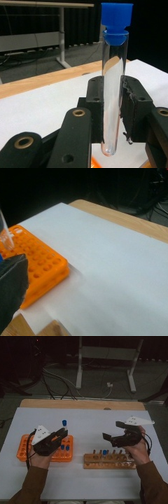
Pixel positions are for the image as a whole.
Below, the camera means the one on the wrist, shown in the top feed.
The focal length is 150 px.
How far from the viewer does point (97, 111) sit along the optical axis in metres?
0.08

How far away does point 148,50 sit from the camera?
1.13m

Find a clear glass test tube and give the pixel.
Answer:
[112, 91]

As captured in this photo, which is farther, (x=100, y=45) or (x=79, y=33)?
(x=100, y=45)

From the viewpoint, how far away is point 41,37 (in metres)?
1.71

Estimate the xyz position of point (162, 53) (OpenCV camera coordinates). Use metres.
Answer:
(0.551, -0.214, 1.015)

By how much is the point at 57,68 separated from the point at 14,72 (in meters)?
0.46

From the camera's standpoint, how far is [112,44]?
7.0cm

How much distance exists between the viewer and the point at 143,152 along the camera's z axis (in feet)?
0.88

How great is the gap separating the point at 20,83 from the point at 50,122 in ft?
0.69

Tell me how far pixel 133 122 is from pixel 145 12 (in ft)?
4.03

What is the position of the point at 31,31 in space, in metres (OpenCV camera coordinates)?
(-0.645, -0.652, 1.962)

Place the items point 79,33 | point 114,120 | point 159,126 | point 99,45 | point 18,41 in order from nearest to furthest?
point 159,126 < point 114,120 < point 18,41 < point 79,33 < point 99,45

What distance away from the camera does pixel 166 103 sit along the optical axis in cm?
39.1

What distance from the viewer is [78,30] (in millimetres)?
2424

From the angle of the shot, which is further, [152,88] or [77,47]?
[77,47]

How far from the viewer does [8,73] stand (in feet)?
5.57

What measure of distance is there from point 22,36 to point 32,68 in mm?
379
